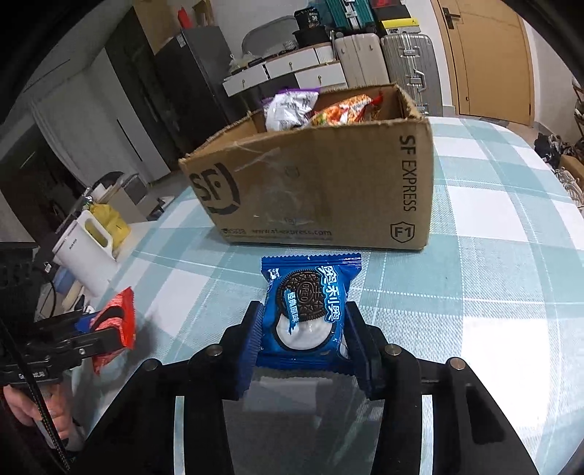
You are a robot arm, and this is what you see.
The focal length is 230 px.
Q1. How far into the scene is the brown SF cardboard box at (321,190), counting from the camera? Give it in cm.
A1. 15.6

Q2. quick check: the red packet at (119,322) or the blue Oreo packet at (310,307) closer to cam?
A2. blue Oreo packet

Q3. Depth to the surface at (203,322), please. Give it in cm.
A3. 20.0

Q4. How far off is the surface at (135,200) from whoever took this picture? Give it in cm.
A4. 151.2

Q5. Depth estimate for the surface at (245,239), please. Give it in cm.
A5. 24.2

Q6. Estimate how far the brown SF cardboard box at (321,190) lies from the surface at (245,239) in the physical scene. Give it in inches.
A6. 4.7

